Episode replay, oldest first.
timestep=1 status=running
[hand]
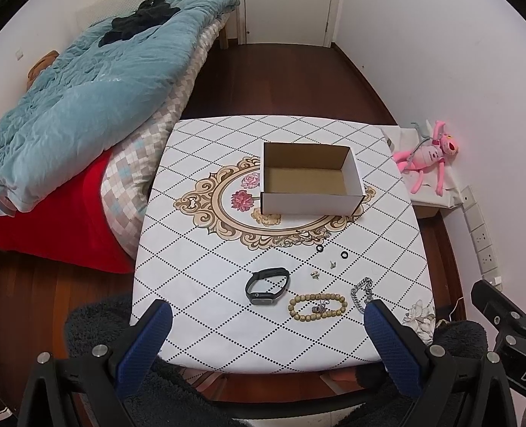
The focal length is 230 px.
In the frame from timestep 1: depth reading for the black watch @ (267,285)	363 mm.
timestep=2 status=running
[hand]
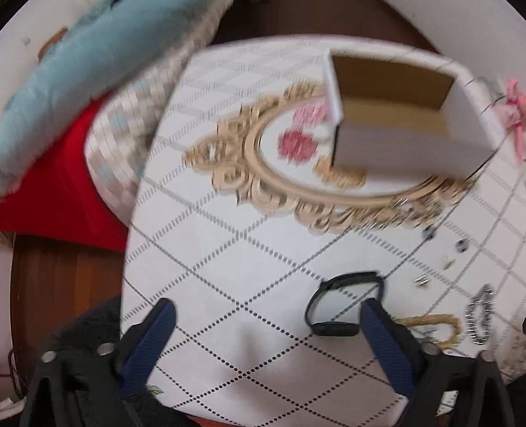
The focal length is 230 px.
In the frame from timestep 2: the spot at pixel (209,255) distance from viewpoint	221 mm.
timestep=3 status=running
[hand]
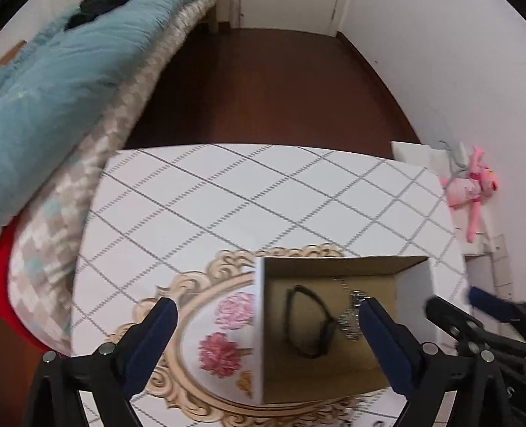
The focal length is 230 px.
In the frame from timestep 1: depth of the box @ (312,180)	466 mm.
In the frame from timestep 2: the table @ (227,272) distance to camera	213 mm.
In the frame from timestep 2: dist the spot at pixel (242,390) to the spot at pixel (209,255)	136 mm.
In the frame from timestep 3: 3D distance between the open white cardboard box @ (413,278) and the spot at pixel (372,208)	114 mm.
